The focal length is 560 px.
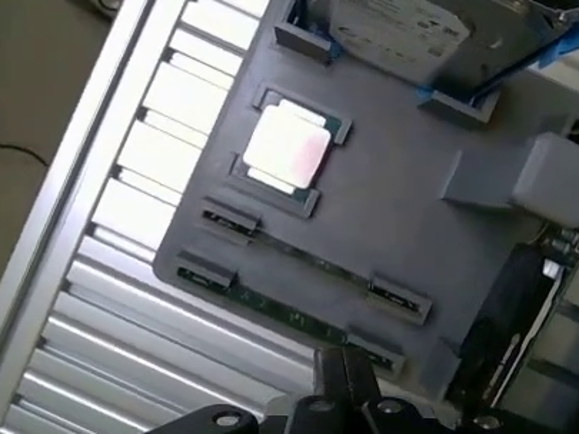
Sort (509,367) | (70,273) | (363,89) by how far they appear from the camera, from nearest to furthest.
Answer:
(509,367) → (363,89) → (70,273)

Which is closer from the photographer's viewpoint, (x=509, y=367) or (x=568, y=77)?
(x=509, y=367)

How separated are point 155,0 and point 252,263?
0.175 m

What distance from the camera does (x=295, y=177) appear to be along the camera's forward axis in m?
0.326

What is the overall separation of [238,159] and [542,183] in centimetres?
18.0

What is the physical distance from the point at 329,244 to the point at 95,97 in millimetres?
171

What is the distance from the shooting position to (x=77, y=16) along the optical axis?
1194 mm

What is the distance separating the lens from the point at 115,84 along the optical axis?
13.84 inches

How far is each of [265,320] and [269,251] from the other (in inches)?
1.70

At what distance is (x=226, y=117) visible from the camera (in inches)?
13.37

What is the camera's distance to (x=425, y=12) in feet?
0.732

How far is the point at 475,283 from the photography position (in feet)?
1.113

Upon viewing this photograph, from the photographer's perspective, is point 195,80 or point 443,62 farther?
point 195,80

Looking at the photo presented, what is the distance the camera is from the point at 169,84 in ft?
1.139

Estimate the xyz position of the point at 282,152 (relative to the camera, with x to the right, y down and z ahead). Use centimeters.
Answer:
(-0.4, -3.8, 32.5)

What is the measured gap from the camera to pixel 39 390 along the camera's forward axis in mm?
361

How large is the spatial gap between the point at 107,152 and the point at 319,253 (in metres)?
0.146

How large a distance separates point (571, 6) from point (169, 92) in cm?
23.4

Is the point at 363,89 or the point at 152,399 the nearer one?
the point at 363,89

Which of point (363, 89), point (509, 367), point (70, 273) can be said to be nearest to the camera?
point (509, 367)

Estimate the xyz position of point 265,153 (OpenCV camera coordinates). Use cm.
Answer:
(-1.4, -3.7, 32.5)

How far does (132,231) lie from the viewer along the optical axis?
1.160ft

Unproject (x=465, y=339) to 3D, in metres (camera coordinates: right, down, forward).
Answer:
(0.100, 0.070, 0.320)
